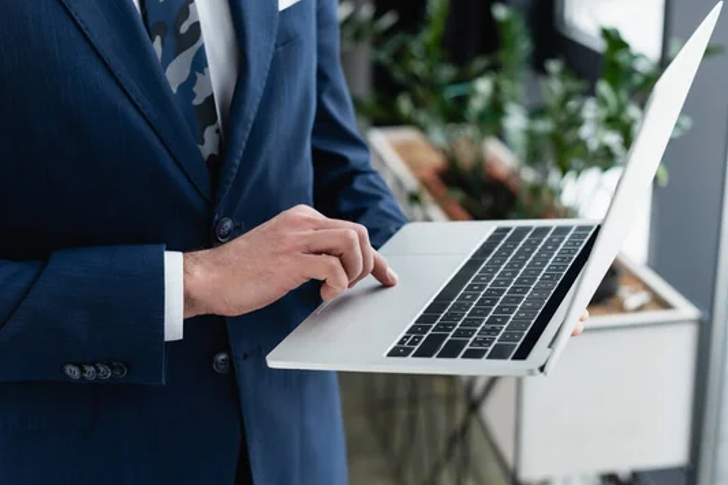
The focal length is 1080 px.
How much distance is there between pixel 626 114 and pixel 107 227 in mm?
1352

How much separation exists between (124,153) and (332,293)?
249 mm

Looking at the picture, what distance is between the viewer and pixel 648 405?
2101mm

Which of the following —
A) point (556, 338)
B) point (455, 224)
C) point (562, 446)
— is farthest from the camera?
point (562, 446)

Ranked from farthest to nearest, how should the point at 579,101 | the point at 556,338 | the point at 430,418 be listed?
1. the point at 430,418
2. the point at 579,101
3. the point at 556,338

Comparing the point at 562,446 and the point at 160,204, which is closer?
the point at 160,204

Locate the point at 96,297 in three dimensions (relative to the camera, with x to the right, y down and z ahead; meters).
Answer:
(-0.25, 0.05, 1.02)

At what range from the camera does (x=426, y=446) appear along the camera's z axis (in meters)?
3.35

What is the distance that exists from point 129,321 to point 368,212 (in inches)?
16.4

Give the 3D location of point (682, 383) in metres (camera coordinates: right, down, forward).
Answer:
(0.62, 0.27, 2.09)

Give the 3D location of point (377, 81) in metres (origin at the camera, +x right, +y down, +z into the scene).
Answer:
(0.06, -0.72, 4.78)

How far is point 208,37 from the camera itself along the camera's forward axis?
3.78ft

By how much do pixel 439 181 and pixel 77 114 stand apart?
2.07 m

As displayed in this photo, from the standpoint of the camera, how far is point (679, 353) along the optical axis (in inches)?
81.7

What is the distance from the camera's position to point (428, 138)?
299cm

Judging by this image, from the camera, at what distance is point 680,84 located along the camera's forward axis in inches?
41.7

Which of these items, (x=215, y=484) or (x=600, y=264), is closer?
(x=600, y=264)

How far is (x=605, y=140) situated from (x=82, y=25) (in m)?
1.49

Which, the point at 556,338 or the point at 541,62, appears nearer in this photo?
the point at 556,338

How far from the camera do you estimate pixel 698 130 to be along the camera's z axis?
222 centimetres

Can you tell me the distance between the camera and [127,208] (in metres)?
1.10

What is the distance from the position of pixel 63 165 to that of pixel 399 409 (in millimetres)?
2623

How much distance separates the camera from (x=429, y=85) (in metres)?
3.12
